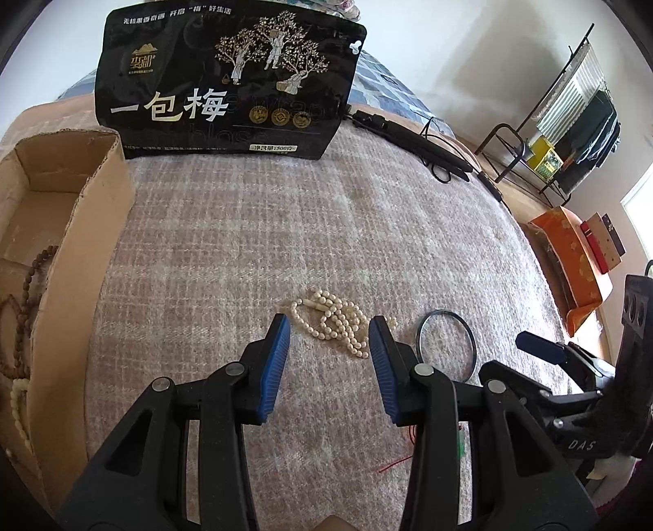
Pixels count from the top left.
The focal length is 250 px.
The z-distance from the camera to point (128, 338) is 10.9 cm.
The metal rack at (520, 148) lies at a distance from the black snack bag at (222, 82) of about 189.6 cm.
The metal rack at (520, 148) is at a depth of 124.5 cm.
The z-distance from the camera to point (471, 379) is 17.1 cm.
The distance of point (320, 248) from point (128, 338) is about 15.0 cm.
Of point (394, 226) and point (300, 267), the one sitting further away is point (394, 226).
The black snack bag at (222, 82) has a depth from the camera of 15.9 cm.
